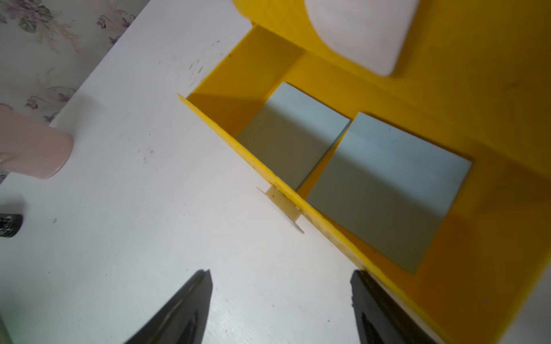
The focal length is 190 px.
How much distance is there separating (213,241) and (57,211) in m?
0.29

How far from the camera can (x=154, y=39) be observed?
15.93 inches

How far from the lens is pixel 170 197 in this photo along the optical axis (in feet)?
0.90

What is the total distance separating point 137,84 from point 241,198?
0.31m

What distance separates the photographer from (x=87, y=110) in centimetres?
38.3

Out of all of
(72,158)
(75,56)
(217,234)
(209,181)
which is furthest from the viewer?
(75,56)

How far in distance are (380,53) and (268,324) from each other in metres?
0.23

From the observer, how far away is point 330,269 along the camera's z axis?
0.20m

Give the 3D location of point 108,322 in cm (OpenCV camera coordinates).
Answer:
(-20.9, 17.6, 23.9)

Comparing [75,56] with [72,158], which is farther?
[75,56]

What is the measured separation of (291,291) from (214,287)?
3.52 inches

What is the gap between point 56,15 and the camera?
15.79 inches

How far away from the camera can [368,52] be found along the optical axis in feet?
0.22

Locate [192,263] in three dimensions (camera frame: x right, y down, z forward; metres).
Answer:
(-0.103, 0.106, 0.237)

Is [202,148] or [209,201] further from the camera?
[202,148]

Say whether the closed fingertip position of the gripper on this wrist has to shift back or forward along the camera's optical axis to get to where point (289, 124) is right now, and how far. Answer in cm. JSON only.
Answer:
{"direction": "forward", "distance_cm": 7.7}

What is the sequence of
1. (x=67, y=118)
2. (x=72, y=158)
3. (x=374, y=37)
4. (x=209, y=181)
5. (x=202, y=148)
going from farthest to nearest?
1. (x=67, y=118)
2. (x=72, y=158)
3. (x=202, y=148)
4. (x=209, y=181)
5. (x=374, y=37)

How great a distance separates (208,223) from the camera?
0.25 metres

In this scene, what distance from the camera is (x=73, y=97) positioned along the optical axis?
1.341ft

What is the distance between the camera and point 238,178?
0.26m

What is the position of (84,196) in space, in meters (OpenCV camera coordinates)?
(-0.312, 0.039, 0.313)

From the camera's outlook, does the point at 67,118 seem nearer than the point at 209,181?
No

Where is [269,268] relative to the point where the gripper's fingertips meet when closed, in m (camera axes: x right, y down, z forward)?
(-0.009, 0.051, 0.120)

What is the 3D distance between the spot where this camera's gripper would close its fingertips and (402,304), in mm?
53

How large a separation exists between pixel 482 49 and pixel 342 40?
42 millimetres

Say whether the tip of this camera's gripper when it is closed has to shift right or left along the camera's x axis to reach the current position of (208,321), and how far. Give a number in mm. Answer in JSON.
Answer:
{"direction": "left", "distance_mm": 76}
